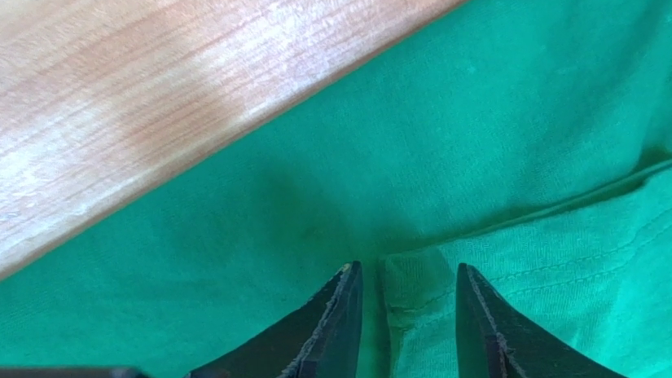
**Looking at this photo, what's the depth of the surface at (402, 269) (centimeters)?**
About 15.3 centimeters.

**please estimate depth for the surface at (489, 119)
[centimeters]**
About 15.5 centimeters.

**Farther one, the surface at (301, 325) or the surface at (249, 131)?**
The surface at (249, 131).

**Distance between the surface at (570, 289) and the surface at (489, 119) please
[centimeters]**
About 6.0 centimeters.

